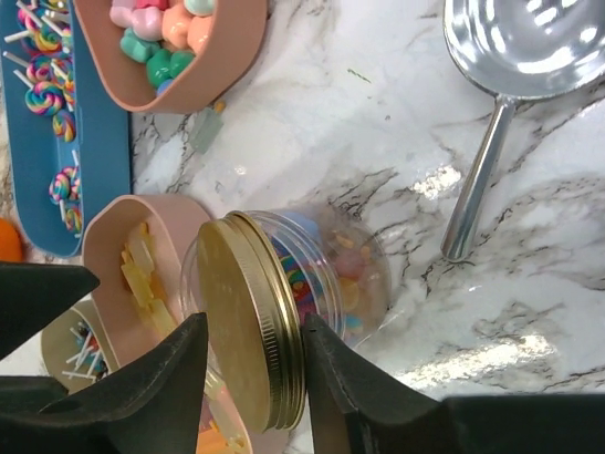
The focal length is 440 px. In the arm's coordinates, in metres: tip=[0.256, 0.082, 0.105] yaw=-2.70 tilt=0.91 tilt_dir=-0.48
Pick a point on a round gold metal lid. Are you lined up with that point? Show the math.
Round gold metal lid: at (246, 293)
Spot straight below the gripper: (255, 325)
Gap right in the picture: about 0.004 m
Gap up in the picture: about 0.014 m
Picture right, in the arm's axes = (cos(yaw), sin(yaw)) = (cos(-2.70), sin(-2.70)) = (-0.904, -0.427)
Picture up, in the arm's axes = (-sin(yaw), cos(yaw)) = (0.427, -0.904)
Move = gap right * picture right + gap up * picture up = 0.004 * (-0.904, -0.427) + 0.014 * (0.427, -0.904) = (0.002, -0.014) m
New position = tip + move = (0.256, 0.082) + (0.002, -0.014) = (0.258, 0.068) m
Distance to move = sqrt(0.002^2 + (-0.014)^2) = 0.014 m
Lined up (within 0.02 m)? 0.014 < 0.02, so yes
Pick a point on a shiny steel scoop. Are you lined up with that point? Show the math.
Shiny steel scoop: at (530, 50)
Spot straight below the gripper: (255, 325)
Gap right in the picture: about 0.066 m
Gap up in the picture: about 0.091 m
Picture right, in the arm's axes = (cos(yaw), sin(yaw)) = (cos(-2.70), sin(-2.70)) = (-0.904, -0.427)
Picture up, in the arm's axes = (-sin(yaw), cos(yaw)) = (0.427, -0.904)
Move = gap right * picture right + gap up * picture up = 0.066 * (-0.904, -0.427) + 0.091 * (0.427, -0.904) = (-0.021, -0.110) m
New position = tip + move = (0.256, 0.082) + (-0.021, -0.110) = (0.235, -0.028) m
Distance to move = sqrt((-0.021)^2 + (-0.110)^2) = 0.112 m
Lined up (within 0.02 m)? 0.112 >= 0.02, so no
